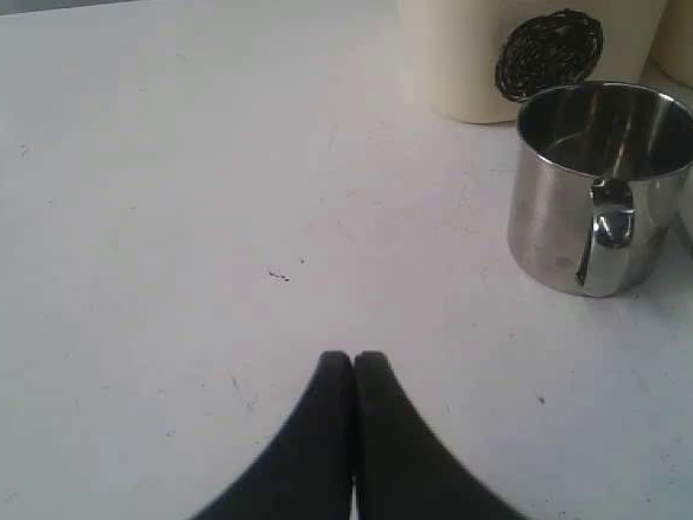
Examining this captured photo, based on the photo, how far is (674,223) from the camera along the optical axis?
1.105 feet

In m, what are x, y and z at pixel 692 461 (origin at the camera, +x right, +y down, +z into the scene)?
(0.140, 0.081, 0.243)

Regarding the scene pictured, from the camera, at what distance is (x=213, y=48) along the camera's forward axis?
56.5cm

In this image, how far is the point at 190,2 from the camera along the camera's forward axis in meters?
0.656

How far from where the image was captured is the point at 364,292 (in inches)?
12.64

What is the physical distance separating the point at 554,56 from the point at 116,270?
30.6 centimetres

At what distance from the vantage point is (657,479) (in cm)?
23.8

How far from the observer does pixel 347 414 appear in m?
0.091

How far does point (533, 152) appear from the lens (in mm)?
267

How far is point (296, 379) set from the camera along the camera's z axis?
0.284 meters

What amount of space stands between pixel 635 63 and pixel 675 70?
0.062m

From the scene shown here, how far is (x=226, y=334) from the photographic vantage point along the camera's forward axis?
1.011ft

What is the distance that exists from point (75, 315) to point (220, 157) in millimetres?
159

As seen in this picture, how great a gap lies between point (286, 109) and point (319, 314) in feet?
0.723

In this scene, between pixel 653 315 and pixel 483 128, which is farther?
pixel 483 128

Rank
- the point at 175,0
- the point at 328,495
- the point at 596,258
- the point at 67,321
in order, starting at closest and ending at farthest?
the point at 328,495 < the point at 596,258 < the point at 67,321 < the point at 175,0

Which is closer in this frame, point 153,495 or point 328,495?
point 328,495

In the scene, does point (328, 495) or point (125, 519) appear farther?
point (125, 519)

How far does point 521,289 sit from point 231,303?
15.7 cm

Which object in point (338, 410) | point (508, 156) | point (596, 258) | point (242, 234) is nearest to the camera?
point (338, 410)

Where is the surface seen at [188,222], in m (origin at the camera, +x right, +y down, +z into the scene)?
(-0.103, -0.024, 0.377)

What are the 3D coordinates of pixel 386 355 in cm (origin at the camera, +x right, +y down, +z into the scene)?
(2.0, 4.7, 29.0)

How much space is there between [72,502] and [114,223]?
18.7 cm
